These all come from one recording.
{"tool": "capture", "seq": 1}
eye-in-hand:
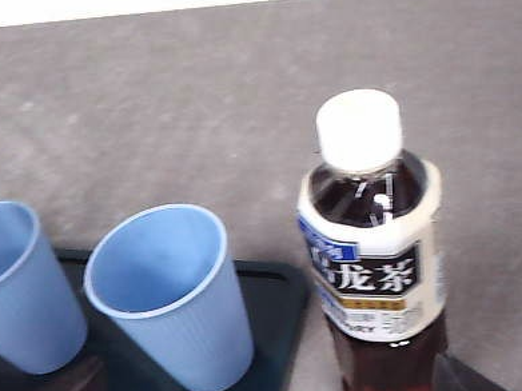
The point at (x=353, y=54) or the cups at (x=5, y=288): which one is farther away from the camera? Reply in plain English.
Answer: The point at (x=353, y=54), I'd say.
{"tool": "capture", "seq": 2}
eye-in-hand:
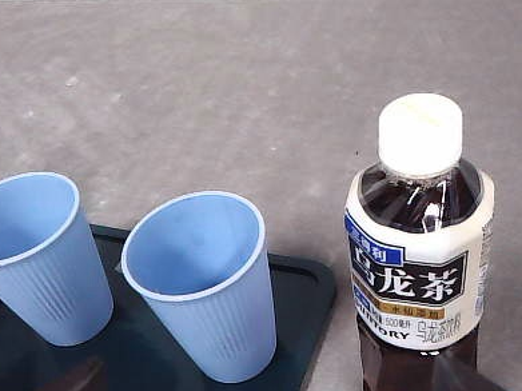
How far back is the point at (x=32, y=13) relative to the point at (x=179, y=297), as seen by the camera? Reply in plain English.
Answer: Something like 54.5 centimetres.
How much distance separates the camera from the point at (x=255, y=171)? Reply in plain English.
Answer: Looks like 53.5 centimetres.
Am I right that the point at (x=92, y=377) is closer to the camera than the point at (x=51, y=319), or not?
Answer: Yep
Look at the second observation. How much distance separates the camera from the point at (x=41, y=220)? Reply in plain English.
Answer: 41.7 centimetres, roughly.
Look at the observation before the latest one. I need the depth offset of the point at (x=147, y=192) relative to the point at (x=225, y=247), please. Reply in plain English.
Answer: 21.9 centimetres more distance.
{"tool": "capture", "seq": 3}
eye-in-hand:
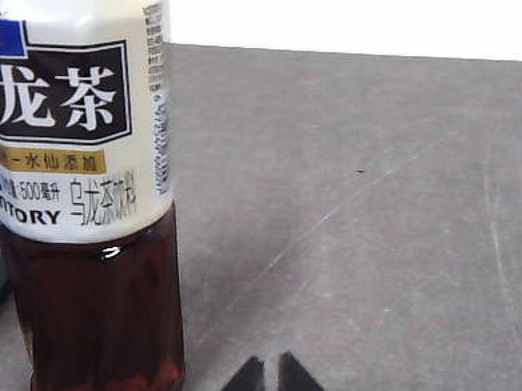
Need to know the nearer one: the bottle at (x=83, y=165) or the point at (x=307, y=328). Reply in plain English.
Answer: That's the bottle at (x=83, y=165).
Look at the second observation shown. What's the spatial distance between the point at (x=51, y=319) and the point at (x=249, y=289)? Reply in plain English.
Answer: Somewhere around 15.5 centimetres.
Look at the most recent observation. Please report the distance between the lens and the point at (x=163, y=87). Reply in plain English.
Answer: I'd estimate 18.8 centimetres.
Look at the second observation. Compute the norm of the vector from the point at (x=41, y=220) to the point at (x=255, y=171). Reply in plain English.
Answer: It comes to 19.1 centimetres.
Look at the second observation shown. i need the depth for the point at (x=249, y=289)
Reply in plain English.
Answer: Approximately 32.3 centimetres.
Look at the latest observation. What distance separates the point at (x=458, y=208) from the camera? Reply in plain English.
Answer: Estimated at 41.2 centimetres.
